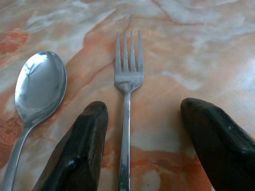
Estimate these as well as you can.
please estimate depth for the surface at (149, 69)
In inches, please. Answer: 5.0 inches
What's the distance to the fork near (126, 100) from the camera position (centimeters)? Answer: 11.3 centimeters
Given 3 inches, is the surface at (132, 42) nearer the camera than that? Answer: no
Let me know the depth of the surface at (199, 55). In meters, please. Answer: 0.131 meters
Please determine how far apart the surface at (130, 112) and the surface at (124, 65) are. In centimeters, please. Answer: 4.4 centimeters
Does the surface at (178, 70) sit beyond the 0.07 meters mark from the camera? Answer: yes
